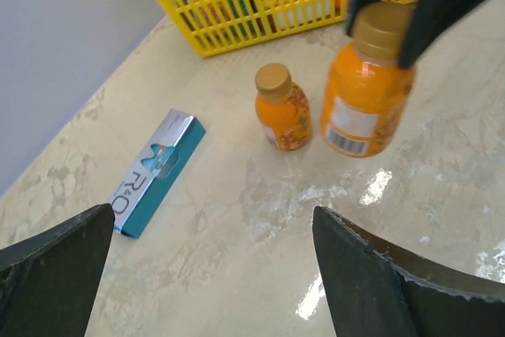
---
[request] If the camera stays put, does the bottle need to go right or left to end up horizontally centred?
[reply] Left.
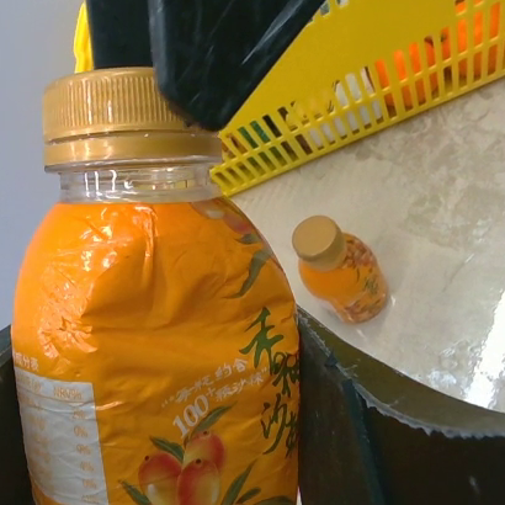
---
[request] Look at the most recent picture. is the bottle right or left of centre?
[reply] Left.
